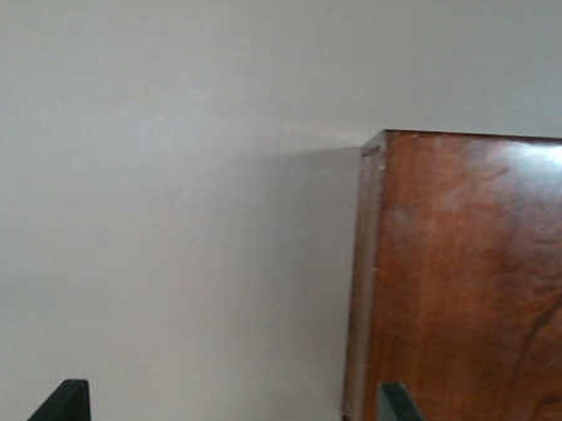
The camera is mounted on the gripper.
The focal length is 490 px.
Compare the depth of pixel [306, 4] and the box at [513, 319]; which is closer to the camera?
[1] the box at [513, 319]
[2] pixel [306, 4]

[1]

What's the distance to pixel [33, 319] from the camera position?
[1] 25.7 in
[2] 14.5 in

[1]

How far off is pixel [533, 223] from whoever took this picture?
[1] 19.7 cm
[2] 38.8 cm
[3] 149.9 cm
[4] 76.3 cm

[2]

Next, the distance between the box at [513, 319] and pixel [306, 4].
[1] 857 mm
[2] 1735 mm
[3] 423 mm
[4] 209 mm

[3]

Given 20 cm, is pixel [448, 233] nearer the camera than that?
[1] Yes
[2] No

[2]

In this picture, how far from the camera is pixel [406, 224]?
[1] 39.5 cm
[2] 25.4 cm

[1]

